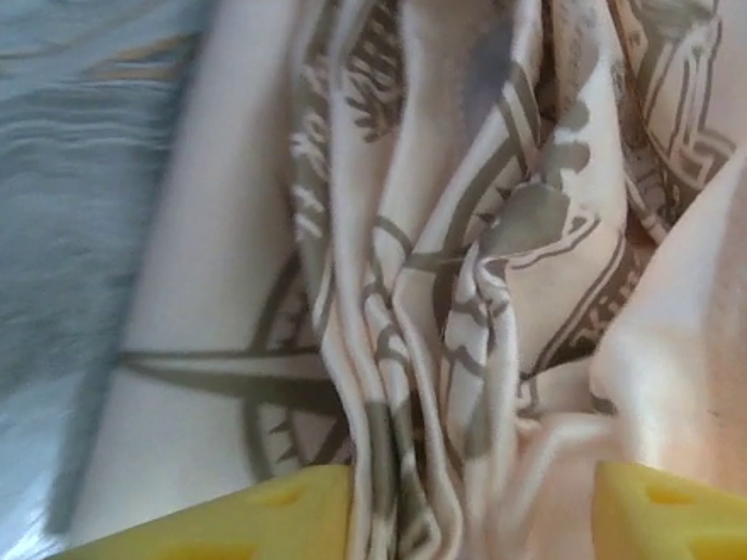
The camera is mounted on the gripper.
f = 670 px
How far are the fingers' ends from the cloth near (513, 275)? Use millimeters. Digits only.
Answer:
35
